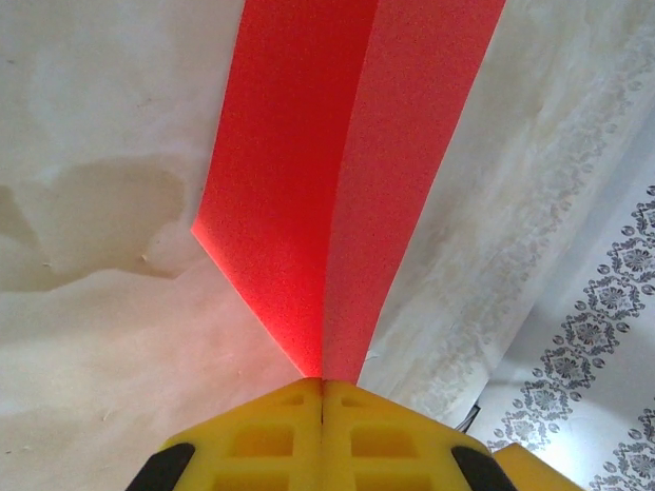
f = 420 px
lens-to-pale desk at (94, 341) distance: 8.9 cm
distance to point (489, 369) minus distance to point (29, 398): 46.7 cm
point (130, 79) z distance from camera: 7.0 cm
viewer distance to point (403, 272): 19.0 cm
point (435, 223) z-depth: 19.1 cm
